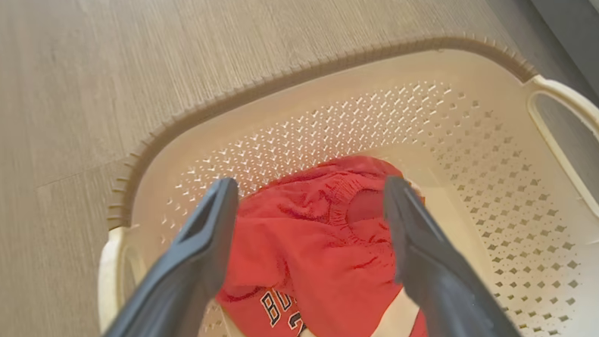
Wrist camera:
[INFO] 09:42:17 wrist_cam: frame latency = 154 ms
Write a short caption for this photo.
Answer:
Gripper above red garment in basket
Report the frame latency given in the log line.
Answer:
154 ms
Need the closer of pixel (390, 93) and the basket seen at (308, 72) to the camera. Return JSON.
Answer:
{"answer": "basket seen at (308, 72)"}
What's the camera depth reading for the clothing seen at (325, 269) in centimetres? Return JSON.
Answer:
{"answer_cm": 30.3}
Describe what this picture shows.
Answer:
A gripper with two dark fingers is positioned over a light-colored plastic basket with a crumpled red garment inside, on a wood-look surface.
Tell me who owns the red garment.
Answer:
The photo can't tell me who owns it.
